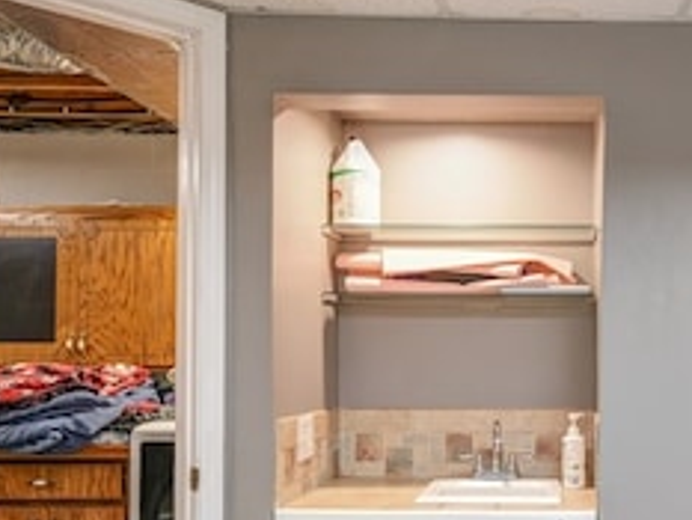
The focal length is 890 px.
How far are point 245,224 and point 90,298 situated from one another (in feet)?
7.43

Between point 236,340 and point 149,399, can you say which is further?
point 149,399

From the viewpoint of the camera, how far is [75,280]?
182 inches

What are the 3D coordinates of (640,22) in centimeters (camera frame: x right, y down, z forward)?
(78, -64, 232)

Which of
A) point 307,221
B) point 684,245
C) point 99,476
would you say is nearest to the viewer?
point 684,245

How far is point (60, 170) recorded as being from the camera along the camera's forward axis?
16.6ft

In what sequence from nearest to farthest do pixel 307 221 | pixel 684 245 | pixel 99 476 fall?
1. pixel 684 245
2. pixel 307 221
3. pixel 99 476

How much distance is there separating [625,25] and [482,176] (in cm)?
79

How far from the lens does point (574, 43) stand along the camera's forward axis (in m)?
2.37

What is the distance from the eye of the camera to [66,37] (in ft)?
9.13

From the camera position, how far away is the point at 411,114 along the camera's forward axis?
9.39 ft

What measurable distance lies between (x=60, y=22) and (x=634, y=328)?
1.72 m

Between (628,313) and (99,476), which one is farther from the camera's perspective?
(99,476)

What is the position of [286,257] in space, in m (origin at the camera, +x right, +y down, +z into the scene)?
(-0.14, 0.00, 2.61)

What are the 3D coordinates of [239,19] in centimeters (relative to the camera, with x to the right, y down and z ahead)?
(-25, -63, 258)

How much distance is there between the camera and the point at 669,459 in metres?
2.19

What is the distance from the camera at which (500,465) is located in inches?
112

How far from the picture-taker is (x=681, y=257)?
2237mm

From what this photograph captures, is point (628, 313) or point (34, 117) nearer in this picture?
point (628, 313)

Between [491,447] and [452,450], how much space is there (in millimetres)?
132

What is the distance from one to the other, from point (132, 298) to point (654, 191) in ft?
9.53

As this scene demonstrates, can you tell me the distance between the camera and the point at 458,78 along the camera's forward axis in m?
2.44

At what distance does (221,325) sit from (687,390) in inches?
48.8
